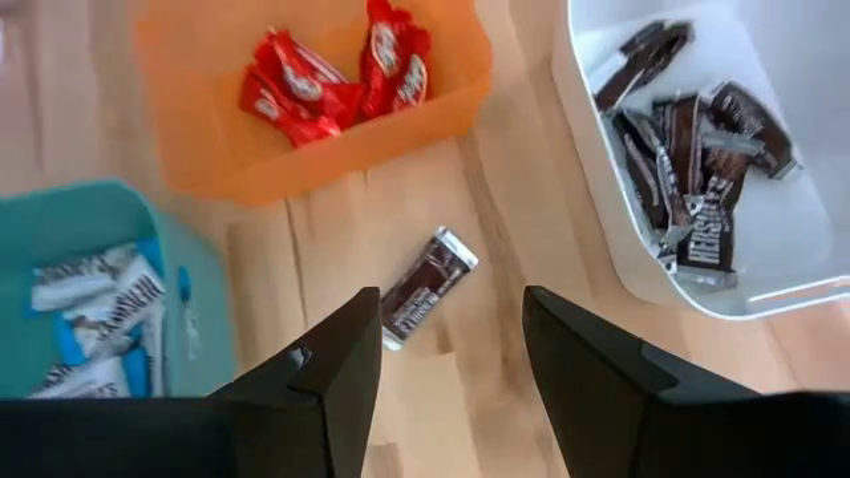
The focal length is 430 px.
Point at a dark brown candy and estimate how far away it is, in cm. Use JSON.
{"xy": [741, 114], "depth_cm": 24.3}
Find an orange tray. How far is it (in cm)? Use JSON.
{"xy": [229, 157], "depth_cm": 29.2}
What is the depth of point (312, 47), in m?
0.300
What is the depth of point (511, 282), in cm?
26.1
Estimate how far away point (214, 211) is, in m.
0.289
